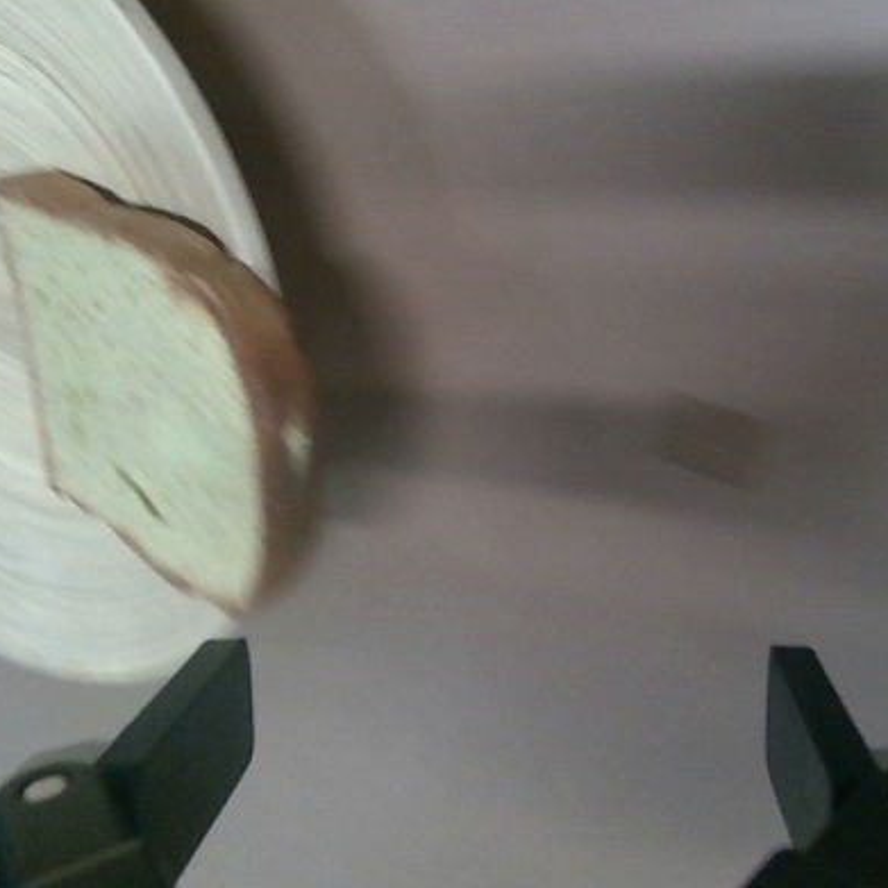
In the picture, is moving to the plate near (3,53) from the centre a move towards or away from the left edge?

Towards

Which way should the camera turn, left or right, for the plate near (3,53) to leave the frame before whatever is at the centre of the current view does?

Right

